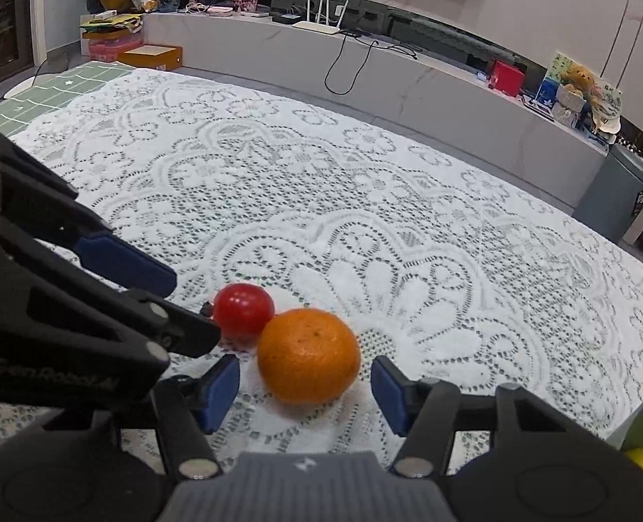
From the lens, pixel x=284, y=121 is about 39 centimeters away.
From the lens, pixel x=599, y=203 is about 117 centimeters away.
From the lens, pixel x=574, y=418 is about 19 centimeters away.
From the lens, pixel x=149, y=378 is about 8 centimeters away.
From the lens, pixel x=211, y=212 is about 26 centimeters away.
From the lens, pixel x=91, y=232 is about 13 centimeters away.
